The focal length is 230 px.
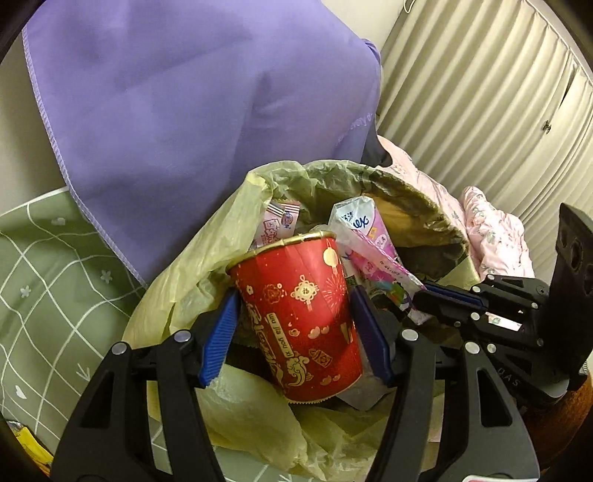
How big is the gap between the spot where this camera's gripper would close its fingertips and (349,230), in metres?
0.056

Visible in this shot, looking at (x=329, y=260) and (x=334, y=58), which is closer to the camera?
(x=329, y=260)

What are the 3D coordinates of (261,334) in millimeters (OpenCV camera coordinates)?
(-16, 47, 105)

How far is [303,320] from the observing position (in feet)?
0.324

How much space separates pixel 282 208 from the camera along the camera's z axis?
146 millimetres

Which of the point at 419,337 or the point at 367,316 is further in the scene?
the point at 367,316

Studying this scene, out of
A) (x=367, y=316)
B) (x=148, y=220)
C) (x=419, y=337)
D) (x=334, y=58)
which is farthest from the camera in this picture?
(x=334, y=58)

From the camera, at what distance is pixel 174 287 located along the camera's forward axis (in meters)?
0.098

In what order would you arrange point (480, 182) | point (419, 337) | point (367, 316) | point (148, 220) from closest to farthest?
point (419, 337)
point (367, 316)
point (148, 220)
point (480, 182)

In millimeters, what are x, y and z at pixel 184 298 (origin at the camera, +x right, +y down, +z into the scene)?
(-52, 29, 98)

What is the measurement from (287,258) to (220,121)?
0.321ft

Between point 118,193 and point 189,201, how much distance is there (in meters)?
0.048

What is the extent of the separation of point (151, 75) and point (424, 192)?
4.290ft

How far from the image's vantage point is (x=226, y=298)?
10.4cm

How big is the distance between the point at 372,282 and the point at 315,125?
19.9 centimetres

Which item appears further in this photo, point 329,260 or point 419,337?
point 329,260

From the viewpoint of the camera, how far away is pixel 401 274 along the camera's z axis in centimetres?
13.9

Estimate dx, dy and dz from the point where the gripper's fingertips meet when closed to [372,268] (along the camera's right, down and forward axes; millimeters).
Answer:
(54, -15, 18)

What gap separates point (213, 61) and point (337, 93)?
236 mm

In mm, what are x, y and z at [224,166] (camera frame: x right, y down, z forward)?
(-46, -48, 142)

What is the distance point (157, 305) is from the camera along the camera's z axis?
93 mm

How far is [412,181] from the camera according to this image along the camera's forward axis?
103.0 centimetres

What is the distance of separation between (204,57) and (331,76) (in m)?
0.199

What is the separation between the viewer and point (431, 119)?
4.363ft

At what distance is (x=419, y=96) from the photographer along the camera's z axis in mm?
1265

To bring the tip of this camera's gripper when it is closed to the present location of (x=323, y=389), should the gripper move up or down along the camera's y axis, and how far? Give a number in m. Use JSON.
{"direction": "down", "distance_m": 0.042}

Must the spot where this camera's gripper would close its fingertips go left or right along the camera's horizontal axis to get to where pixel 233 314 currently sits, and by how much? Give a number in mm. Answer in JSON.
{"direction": "left", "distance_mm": 28}
